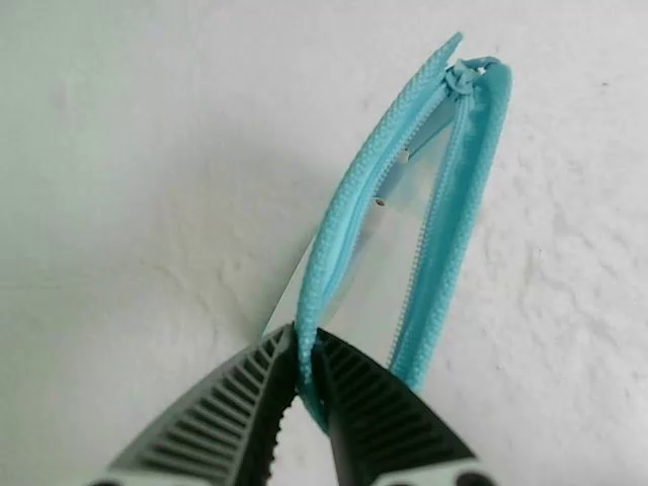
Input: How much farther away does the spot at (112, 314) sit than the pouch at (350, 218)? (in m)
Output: About 0.184 meters further away.
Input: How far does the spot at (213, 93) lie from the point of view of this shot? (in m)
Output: About 0.354 meters from the camera.
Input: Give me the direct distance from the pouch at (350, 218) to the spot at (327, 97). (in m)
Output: Roughly 0.236 meters in a straight line.
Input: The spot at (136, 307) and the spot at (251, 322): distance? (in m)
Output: I'd say 0.082 meters.
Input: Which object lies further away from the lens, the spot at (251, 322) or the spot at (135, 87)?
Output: The more distant is the spot at (135, 87).
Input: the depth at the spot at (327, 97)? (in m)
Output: 0.346 meters, roughly.
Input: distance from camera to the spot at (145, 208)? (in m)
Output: About 0.335 meters.
